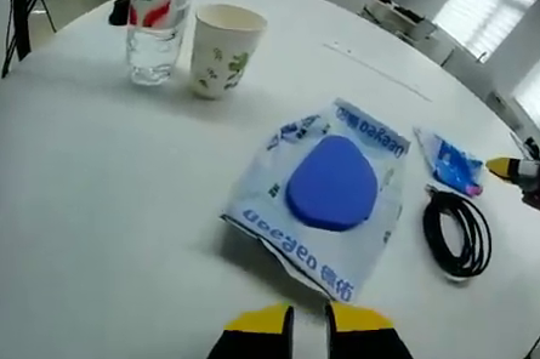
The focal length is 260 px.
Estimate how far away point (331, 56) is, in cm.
42.2
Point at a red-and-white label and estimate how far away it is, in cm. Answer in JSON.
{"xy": [148, 5], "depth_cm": 13.4}
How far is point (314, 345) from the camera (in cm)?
14.7
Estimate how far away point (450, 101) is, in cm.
65.9
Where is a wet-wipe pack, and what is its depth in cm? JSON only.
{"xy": [334, 261], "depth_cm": 17.8}
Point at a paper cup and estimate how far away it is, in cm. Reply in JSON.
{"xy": [229, 30], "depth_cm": 16.5}
